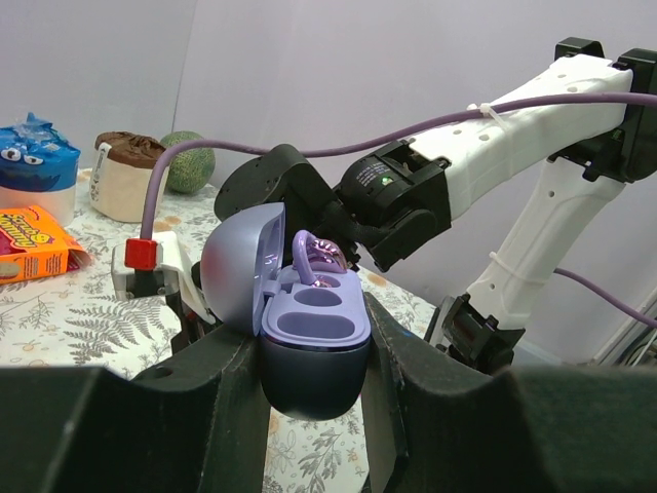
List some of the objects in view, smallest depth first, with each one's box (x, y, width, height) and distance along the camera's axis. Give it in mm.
blue plastic bag: [0, 113, 80, 79], 513 mm
beige container: [89, 132, 79, 91], 611 mm
green melon: [160, 130, 56, 64], 773 mm

